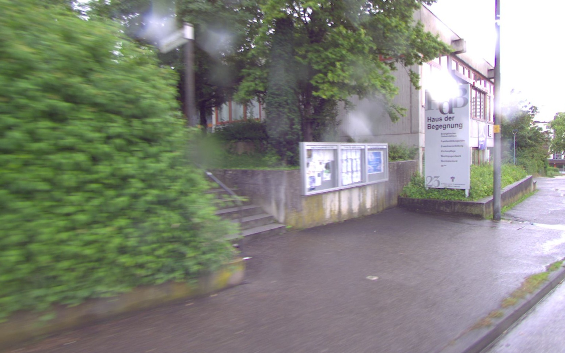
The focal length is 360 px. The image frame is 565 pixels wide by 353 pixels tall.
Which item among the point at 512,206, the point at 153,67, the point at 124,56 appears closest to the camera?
the point at 124,56

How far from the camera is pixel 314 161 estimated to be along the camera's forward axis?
7853 millimetres

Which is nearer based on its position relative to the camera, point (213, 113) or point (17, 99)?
point (17, 99)

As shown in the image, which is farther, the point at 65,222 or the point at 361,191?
the point at 361,191

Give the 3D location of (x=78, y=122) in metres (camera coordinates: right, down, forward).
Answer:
(-1.73, -0.45, 3.16)

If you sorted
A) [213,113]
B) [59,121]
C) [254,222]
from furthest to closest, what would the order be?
[213,113]
[254,222]
[59,121]

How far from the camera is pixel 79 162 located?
3.15 m

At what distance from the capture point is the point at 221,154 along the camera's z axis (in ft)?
35.0

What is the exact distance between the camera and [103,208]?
10.7ft

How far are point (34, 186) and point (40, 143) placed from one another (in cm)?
35

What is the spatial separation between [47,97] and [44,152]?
443 mm

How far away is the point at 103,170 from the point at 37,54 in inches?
40.6

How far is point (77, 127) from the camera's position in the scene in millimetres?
3107

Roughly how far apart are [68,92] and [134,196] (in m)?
1.05

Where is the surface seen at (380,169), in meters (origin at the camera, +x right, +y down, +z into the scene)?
(2.84, -0.20, 10.30)

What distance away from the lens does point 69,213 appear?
10.2ft

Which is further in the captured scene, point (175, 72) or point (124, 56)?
point (175, 72)

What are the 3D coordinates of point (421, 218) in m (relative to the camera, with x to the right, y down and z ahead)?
(3.55, 1.04, 9.15)

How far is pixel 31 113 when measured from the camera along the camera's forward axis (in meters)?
3.04

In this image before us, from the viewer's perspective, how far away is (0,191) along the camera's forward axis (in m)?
2.87

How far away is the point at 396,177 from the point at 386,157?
1.01 metres

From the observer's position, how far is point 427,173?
11318mm

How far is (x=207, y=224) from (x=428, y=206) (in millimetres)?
7236
